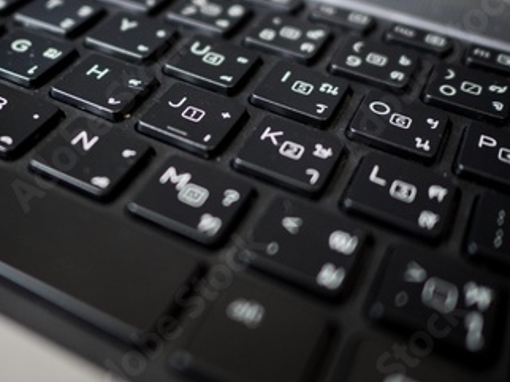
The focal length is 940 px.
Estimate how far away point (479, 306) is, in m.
0.096
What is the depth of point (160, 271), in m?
0.101
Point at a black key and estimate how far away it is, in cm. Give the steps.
Pixel: (441, 303)
Edges: (382, 273), (499, 332)
Apparent size = sqrt((499 - 382)**2 + (332 - 273)**2) = 131 px
True size ~ 1.4 cm
Depth = focal length * true size / apparent size = 940 * 1.4 / 131 = 10.0 cm
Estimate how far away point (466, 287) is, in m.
0.098
